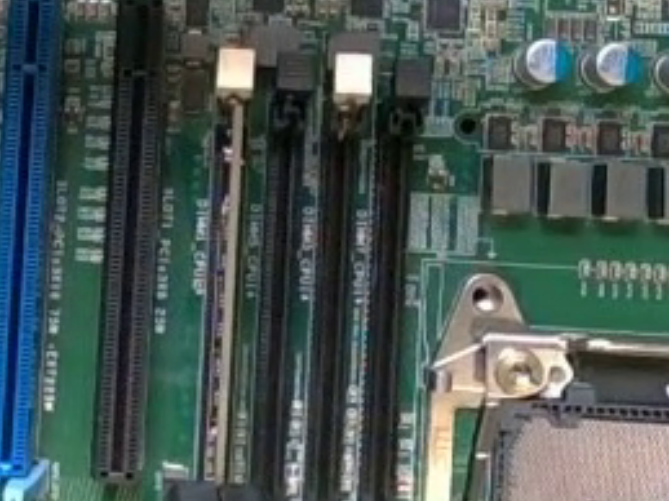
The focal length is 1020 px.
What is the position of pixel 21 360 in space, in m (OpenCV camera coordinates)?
(-0.058, 0.021, 0.185)

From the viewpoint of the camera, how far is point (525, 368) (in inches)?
7.89

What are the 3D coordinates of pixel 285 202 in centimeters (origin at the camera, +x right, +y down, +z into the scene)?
(-1.0, -0.9, 19.5)

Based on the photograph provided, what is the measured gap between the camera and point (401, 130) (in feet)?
0.624

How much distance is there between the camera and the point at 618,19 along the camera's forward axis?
20.3cm

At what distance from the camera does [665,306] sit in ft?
0.679

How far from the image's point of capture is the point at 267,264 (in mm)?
196

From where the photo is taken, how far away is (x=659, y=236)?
206mm

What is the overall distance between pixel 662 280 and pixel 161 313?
0.310 feet

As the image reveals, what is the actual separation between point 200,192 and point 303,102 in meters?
0.027

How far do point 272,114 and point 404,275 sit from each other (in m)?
0.040

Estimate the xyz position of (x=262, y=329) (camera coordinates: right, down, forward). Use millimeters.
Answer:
(-14, 15, 196)

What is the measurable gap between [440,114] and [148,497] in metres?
0.092

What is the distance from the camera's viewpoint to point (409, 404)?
0.202 metres

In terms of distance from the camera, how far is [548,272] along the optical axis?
204 millimetres

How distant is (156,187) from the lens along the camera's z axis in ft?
0.628

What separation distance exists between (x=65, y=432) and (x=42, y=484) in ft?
0.034

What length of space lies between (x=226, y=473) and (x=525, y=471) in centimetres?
5.6
